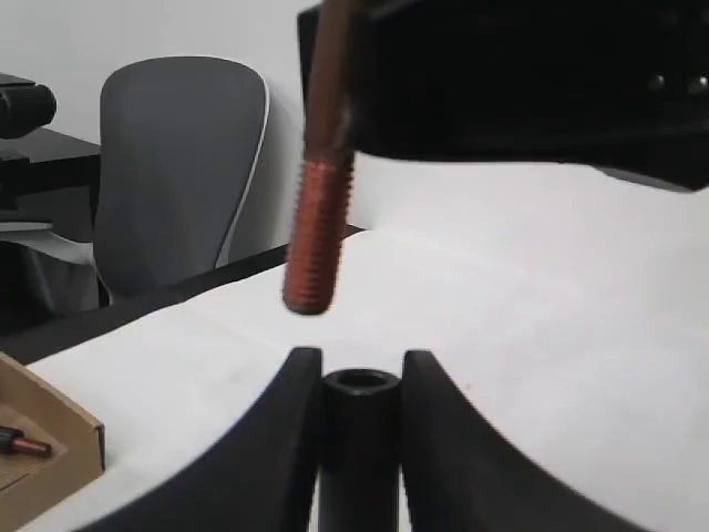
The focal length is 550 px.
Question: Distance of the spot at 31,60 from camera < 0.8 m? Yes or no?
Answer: No.

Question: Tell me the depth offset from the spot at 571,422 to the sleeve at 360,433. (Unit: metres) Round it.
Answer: -0.38 m.

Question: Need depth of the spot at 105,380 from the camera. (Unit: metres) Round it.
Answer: 0.51 m.

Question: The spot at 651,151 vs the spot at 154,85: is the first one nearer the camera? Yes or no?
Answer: Yes.

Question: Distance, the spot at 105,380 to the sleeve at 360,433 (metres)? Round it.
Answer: 0.47 m.

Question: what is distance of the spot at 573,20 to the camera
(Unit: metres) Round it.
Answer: 0.09 m.

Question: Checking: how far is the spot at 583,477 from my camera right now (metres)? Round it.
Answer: 0.43 m.

